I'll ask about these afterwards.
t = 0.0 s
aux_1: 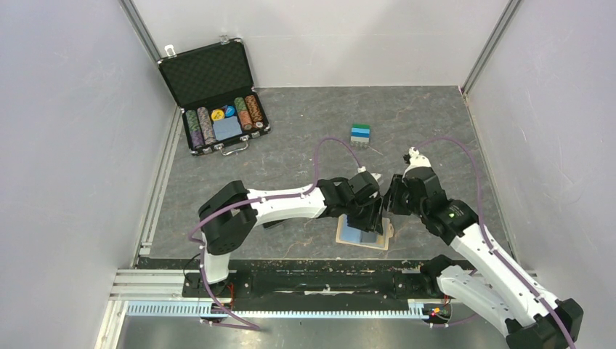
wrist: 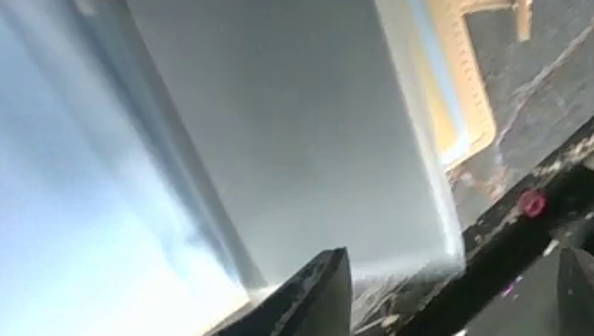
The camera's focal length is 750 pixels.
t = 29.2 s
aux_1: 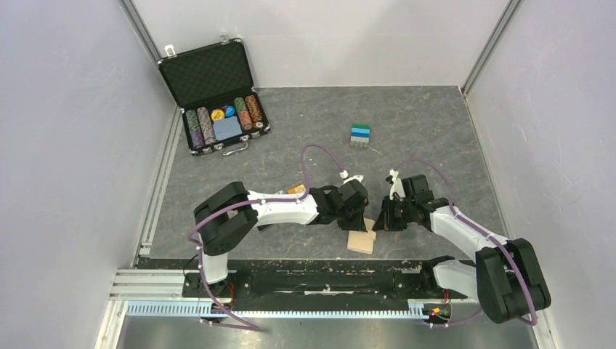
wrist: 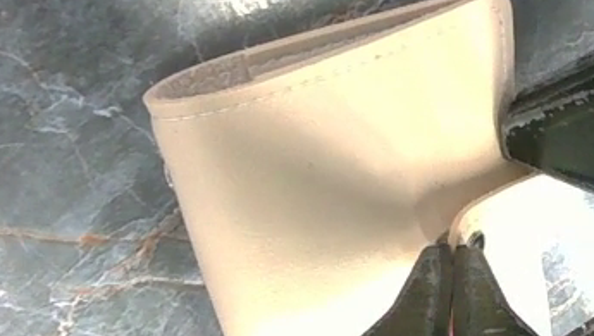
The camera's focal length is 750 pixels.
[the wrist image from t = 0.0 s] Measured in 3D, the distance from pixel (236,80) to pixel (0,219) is 57mm.
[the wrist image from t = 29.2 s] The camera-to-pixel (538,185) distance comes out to 160mm.
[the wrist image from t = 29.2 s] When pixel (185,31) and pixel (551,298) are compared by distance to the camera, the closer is pixel (185,31).
